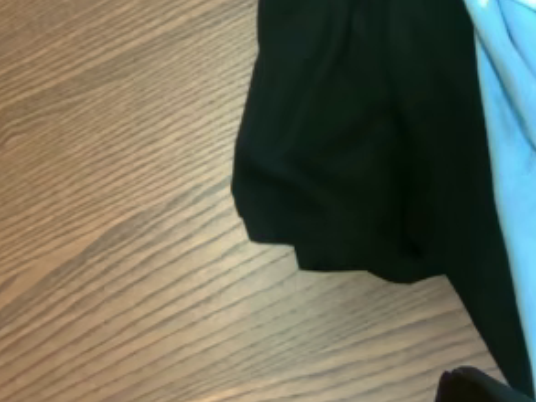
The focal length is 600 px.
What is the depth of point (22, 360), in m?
0.400
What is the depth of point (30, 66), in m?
0.385
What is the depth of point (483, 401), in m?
0.080
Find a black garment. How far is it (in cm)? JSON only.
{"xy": [361, 167], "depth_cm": 31.5}
